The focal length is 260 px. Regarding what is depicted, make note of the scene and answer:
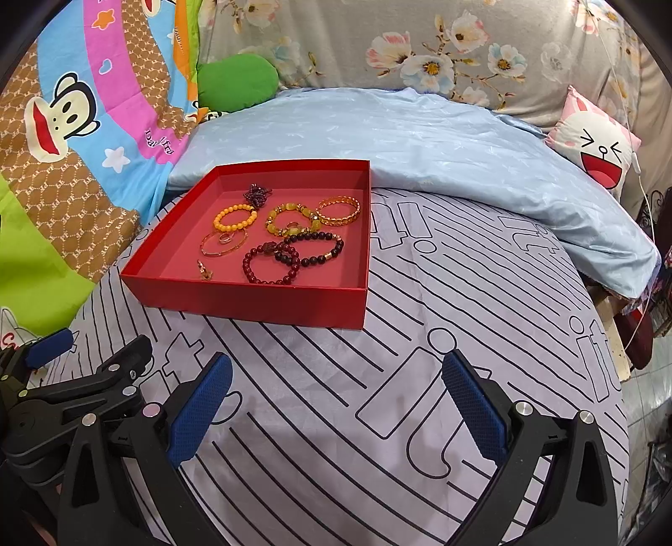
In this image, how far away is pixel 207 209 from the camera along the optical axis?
0.345m

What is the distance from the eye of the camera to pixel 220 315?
0.709 ft

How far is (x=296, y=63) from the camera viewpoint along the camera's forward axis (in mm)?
777

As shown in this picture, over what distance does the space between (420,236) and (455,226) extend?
6.0 centimetres

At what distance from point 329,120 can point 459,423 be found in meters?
0.631

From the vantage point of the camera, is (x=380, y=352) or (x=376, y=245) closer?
(x=380, y=352)

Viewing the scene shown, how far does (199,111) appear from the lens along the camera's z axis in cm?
64.0

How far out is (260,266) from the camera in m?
0.262

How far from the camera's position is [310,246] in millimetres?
281

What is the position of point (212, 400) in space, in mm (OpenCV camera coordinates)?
(-45, 43, 80)

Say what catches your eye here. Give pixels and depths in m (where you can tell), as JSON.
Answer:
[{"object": "pink rabbit pillow", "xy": [597, 143]}, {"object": "orange bead bracelet", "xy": [235, 219]}, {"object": "red tray", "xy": [269, 305], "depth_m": 0.193}, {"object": "green cushion", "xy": [237, 82], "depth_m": 0.699}, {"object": "pale blue quilt", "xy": [420, 139], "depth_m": 0.451}]

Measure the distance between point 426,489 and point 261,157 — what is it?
18.54 inches

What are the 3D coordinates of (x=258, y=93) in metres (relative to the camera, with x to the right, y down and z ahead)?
(-0.300, -0.719, 0.761)

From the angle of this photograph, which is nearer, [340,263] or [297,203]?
[340,263]

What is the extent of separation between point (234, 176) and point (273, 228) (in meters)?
0.147

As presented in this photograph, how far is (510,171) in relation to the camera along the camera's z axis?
0.383 m

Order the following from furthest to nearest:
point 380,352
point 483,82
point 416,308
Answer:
point 483,82 → point 416,308 → point 380,352

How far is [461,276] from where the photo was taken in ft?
0.805
